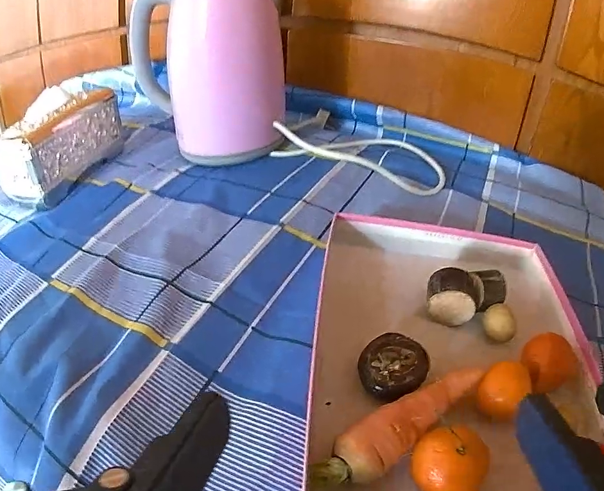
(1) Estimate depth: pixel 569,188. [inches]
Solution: approximately 17.1in
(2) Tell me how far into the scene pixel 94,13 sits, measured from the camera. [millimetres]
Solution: approximately 669mm
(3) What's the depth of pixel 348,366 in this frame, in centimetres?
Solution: approximately 23.8cm
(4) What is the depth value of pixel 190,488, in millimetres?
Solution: approximately 80mm
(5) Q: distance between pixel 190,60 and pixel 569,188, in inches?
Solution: approximately 19.6in
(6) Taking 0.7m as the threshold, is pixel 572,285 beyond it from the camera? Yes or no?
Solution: no
